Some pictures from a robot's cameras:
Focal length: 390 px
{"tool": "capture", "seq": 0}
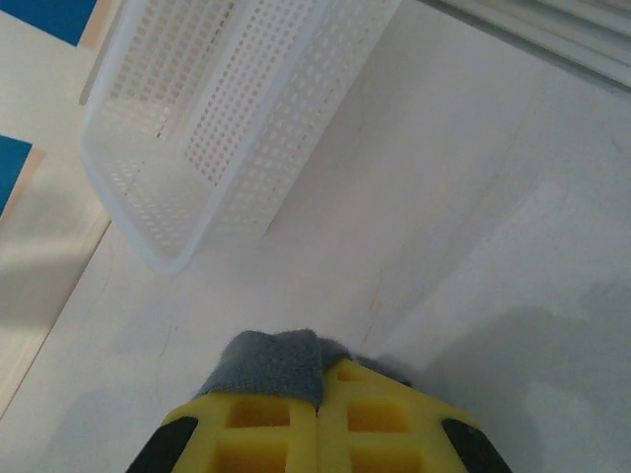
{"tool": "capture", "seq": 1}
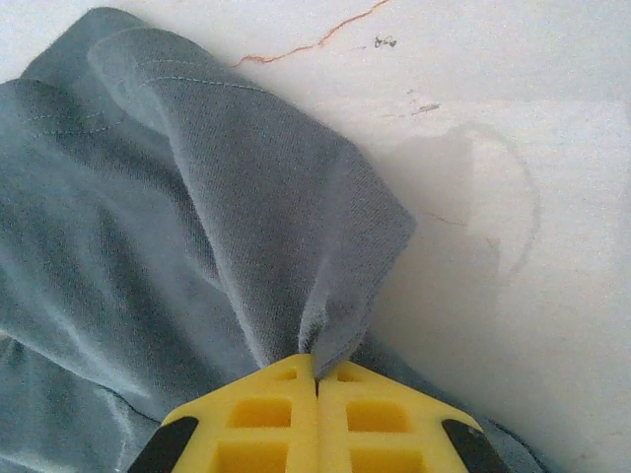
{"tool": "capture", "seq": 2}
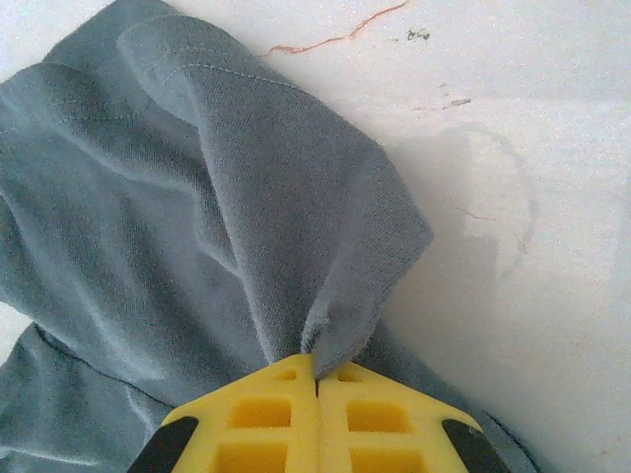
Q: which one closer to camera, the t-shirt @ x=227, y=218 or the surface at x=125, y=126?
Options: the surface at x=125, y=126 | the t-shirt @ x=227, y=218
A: the t-shirt @ x=227, y=218
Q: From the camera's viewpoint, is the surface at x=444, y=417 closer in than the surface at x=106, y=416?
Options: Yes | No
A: Yes
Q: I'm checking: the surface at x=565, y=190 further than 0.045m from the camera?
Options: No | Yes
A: Yes
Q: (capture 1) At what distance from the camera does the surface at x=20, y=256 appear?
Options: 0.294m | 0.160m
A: 0.160m
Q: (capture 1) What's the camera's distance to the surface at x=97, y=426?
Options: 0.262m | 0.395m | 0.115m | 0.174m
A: 0.174m
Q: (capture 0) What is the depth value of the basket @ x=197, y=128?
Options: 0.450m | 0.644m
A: 0.450m
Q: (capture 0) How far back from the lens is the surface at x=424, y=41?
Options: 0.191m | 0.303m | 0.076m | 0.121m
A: 0.303m
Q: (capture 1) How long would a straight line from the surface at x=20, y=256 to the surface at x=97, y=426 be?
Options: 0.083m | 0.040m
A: 0.083m
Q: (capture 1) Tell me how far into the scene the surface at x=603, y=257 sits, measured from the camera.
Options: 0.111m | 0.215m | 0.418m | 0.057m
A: 0.111m
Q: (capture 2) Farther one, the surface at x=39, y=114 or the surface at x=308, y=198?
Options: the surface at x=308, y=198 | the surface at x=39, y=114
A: the surface at x=39, y=114
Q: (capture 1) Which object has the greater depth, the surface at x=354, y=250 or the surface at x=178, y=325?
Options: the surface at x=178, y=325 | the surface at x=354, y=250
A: the surface at x=178, y=325
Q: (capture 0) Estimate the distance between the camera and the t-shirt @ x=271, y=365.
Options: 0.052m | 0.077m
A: 0.077m
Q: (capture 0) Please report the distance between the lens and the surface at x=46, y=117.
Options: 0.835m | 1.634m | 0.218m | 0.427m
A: 0.427m
